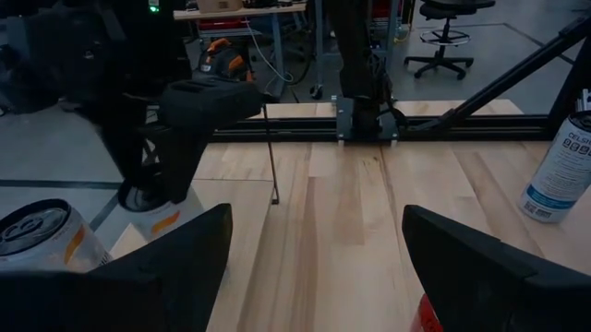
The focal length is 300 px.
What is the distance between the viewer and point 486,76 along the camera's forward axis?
268.9cm

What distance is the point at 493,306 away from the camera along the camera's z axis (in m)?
0.068

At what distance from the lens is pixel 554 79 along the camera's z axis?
2.485 meters

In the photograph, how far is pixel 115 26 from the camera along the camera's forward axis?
16.8cm

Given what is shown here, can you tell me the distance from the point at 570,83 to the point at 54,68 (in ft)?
2.304

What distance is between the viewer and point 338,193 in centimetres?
51.2

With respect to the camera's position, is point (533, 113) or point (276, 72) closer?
point (533, 113)

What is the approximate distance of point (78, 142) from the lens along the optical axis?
247.4cm

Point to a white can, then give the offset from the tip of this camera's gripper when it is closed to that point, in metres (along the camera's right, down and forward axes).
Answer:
[563, 171], offset (0.325, -0.016, 0.263)

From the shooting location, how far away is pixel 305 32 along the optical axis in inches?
135.02

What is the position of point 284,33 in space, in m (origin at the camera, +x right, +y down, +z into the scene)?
(-0.143, -1.546, 3.403)

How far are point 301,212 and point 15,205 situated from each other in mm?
2307

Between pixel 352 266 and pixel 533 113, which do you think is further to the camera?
pixel 533 113

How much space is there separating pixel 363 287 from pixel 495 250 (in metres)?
0.331

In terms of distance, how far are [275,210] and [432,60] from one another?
9.680ft

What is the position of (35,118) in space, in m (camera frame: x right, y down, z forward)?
(-2.588, -0.498, 2.922)

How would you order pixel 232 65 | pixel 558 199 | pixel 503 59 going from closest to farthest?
1. pixel 558 199
2. pixel 232 65
3. pixel 503 59

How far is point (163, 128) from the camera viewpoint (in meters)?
0.190
